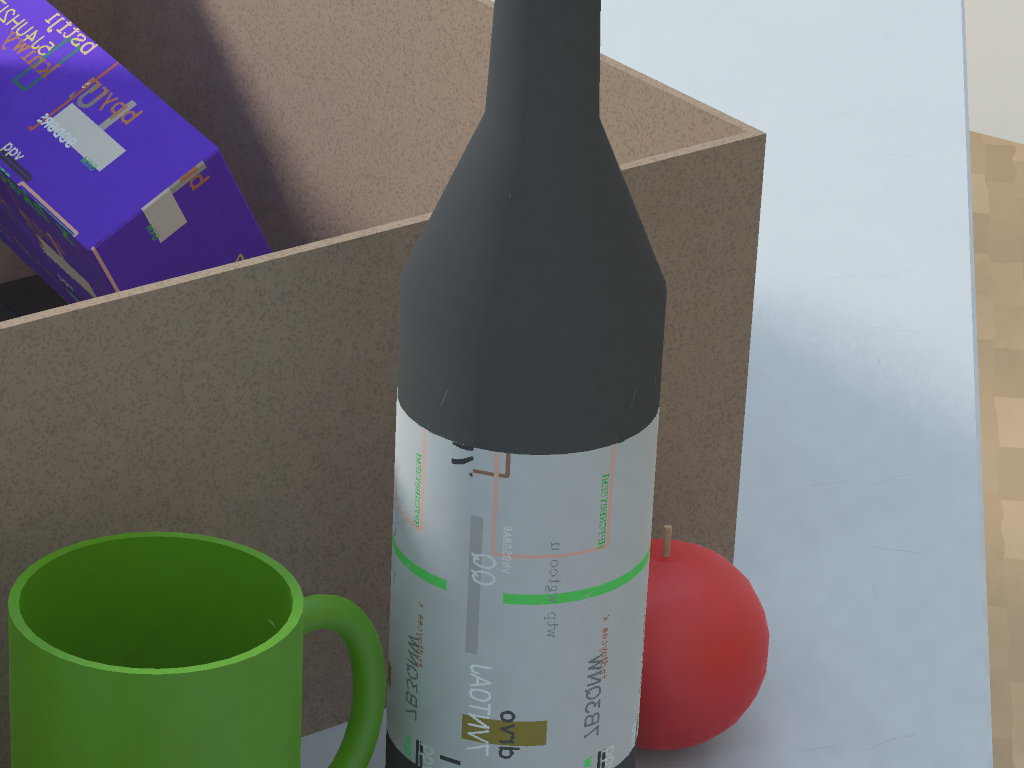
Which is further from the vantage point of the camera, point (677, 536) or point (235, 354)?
point (677, 536)

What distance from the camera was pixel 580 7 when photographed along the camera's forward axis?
3.315 ft

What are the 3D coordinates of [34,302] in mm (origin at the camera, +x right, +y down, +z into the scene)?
(-187, -32, 1452)

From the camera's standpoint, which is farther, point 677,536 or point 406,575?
point 677,536

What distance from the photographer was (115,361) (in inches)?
42.62

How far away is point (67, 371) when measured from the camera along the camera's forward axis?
107.3 cm

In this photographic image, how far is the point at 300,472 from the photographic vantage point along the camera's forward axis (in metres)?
1.143

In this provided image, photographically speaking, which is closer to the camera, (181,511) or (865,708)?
(181,511)

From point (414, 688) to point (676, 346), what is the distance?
0.190 metres

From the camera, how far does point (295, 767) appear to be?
1.046m

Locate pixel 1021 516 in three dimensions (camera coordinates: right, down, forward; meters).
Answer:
(0.432, 0.112, 3.144)

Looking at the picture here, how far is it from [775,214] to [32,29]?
367 millimetres

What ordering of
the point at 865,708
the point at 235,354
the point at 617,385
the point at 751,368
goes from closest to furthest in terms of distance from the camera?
the point at 617,385 → the point at 235,354 → the point at 865,708 → the point at 751,368

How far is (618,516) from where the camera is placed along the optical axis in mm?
1060

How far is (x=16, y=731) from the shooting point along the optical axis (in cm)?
103.2

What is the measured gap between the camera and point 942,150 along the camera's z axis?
166.9 cm

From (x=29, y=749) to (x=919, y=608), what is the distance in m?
0.375

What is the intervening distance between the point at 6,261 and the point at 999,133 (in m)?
2.541

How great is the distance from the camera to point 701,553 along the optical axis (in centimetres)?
117.7

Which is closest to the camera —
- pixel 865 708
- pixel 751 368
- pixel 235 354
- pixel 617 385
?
pixel 617 385

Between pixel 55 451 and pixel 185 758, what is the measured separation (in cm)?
11.8

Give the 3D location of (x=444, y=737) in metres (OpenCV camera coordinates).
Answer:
(-0.020, 0.103, 1.086)

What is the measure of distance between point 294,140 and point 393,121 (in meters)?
0.071
